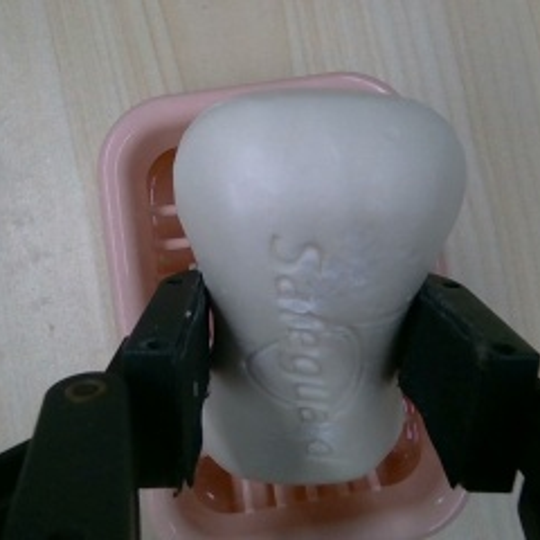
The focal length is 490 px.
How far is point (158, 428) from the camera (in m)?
0.072
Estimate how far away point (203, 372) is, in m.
0.086
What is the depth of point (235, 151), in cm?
7.4
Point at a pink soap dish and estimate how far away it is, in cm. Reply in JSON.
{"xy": [399, 502], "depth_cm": 12.5}
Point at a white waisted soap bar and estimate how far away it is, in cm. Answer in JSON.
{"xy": [320, 172], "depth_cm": 7.3}
